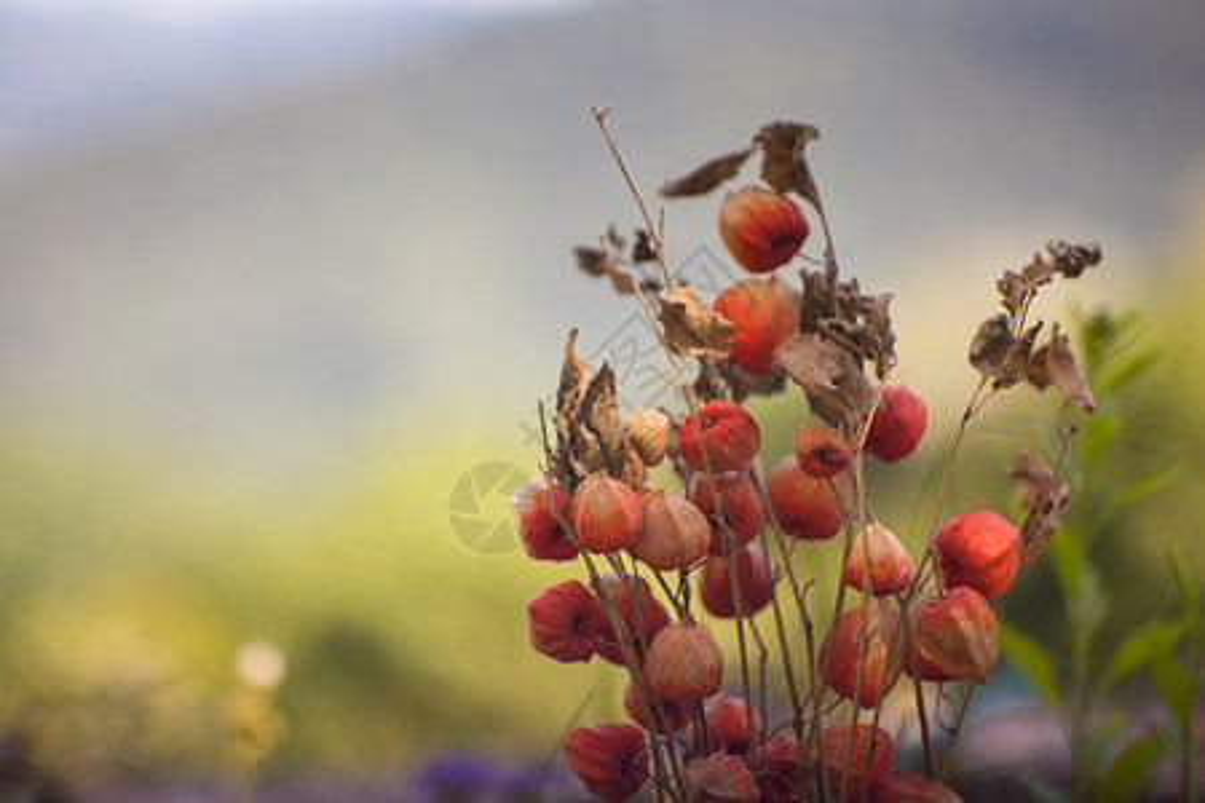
Q: Length of the curled brown leaf at (1037, 504) (longest side)?
A: around 5.3 cm
Q: Can you estimate how wide the red seed pod at (868, 646) actually is?
A: around 4.9 cm
Q: How far from the camera would you say the dried leaf at (587, 421) is?
A: around 67.6 cm
